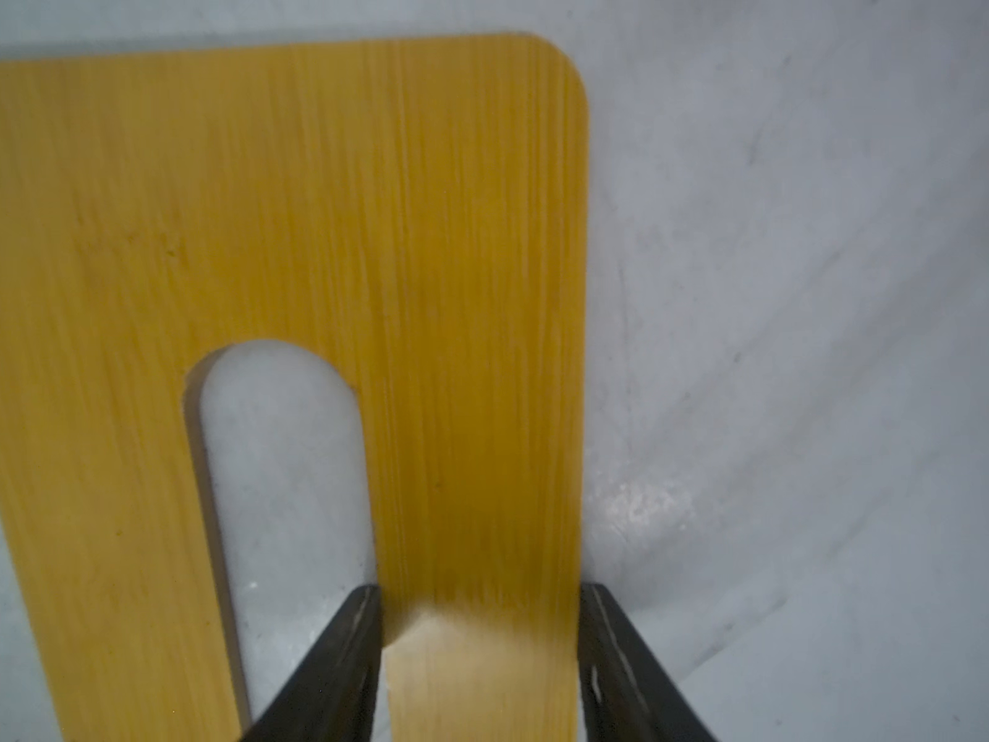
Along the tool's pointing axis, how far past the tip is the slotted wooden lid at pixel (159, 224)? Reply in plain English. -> Along the tool axis, the slotted wooden lid at pixel (159, 224) sits beyond the tool tip by 2 cm.
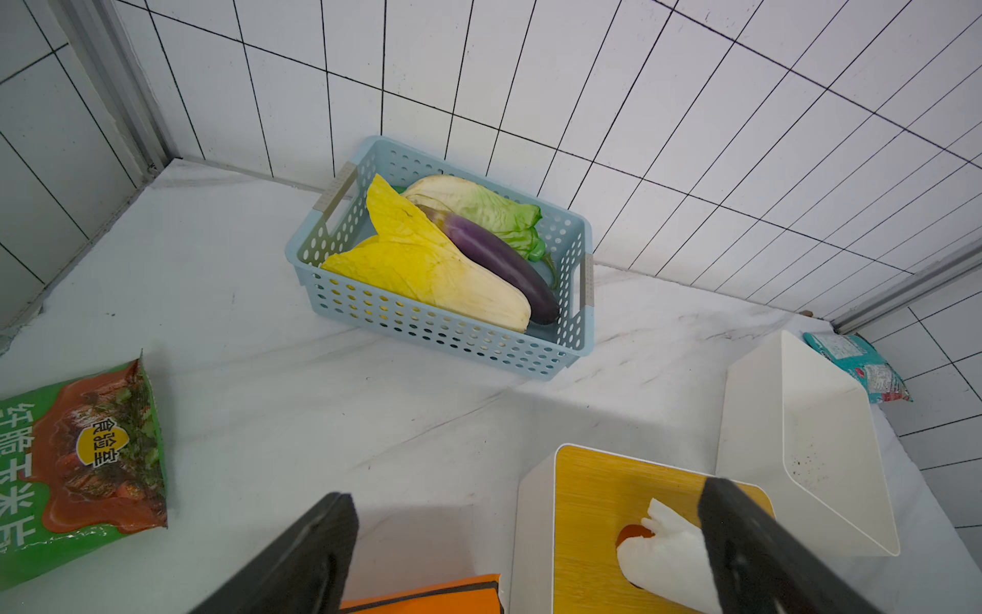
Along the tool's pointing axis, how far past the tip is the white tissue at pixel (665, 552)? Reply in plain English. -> Along the tool axis, the white tissue at pixel (665, 552) sits beyond the tool tip by 9 cm.
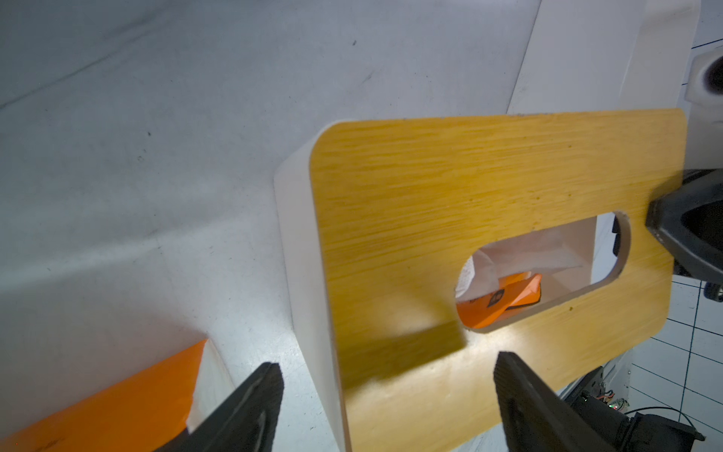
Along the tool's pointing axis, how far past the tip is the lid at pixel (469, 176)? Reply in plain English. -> Along the tool axis, the lid at pixel (469, 176) sits beyond the tool tip by 2 cm.
